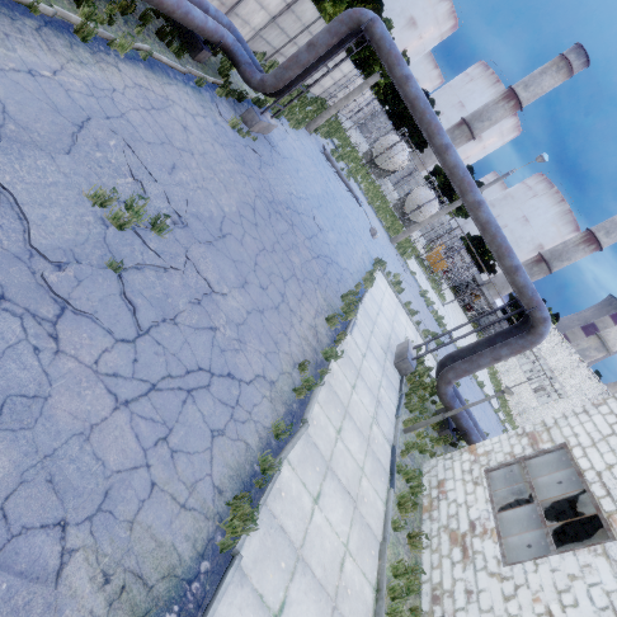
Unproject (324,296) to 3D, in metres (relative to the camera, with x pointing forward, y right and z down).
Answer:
(12.35, 0.49, -0.39)

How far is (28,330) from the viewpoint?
4434mm

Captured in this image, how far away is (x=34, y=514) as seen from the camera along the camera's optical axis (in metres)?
3.77

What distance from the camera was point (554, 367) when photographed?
130ft

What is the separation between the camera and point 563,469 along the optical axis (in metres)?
11.2

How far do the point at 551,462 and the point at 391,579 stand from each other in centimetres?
599

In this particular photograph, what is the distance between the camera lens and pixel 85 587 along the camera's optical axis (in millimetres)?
3856

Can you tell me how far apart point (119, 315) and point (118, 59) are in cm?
658

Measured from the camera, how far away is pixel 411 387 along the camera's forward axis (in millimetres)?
15008

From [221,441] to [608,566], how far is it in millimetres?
7044

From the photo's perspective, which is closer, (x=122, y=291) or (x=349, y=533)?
(x=122, y=291)

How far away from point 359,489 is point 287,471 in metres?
2.49

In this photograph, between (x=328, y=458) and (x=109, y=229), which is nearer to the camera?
(x=109, y=229)

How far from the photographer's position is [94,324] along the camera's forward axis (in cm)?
516

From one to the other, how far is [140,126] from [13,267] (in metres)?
4.81

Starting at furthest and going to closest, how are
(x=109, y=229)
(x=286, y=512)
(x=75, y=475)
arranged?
1. (x=286, y=512)
2. (x=109, y=229)
3. (x=75, y=475)

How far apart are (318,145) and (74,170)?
1895cm

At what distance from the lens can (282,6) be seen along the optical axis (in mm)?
18004

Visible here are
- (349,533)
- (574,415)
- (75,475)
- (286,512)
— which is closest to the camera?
(75,475)

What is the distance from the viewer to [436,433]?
15360 mm

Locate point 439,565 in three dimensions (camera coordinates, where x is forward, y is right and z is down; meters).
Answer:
(9.21, 2.89, 5.61)

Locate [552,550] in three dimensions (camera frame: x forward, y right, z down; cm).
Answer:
(808, 474, 466)

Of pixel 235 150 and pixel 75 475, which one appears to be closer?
pixel 75 475
